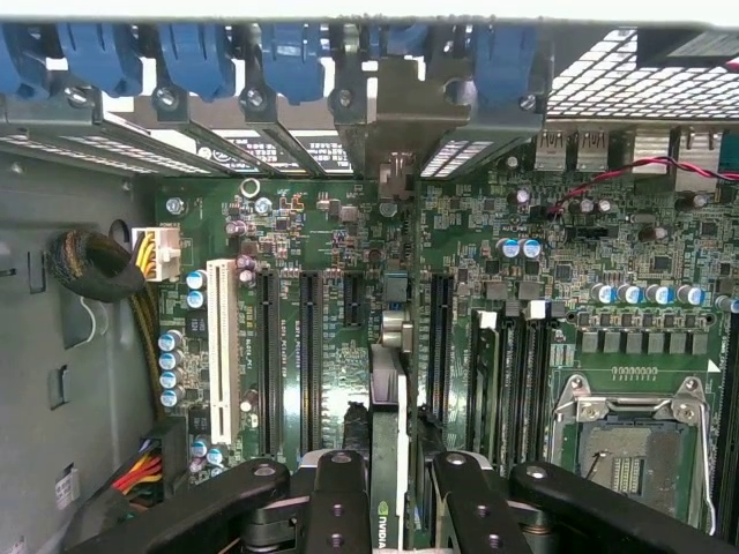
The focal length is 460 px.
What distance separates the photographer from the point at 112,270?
172 mm

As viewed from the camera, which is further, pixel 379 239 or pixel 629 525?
pixel 379 239

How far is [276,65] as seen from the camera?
8.8cm

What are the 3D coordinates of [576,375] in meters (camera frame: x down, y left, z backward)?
(0.045, -0.100, -0.218)

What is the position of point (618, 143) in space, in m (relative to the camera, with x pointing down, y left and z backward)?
(-0.058, -0.104, -0.189)

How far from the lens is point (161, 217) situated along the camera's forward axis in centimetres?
21.2

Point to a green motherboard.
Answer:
[348, 266]

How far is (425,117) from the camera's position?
0.103 metres

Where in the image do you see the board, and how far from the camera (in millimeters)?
(485, 242), 213 millimeters

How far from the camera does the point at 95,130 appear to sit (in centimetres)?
10.9

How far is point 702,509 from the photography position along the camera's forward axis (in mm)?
224

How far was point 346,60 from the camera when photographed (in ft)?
0.326

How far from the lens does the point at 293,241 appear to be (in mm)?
214

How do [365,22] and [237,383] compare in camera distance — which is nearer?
[365,22]

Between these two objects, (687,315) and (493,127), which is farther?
(687,315)

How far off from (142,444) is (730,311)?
278 mm

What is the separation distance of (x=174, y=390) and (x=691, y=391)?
249 mm

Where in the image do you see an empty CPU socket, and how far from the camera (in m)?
[629, 443], 0.220 m

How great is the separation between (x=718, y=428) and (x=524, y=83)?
0.727 feet

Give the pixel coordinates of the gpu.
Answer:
[387, 382]

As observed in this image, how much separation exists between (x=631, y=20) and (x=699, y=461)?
9.45 inches
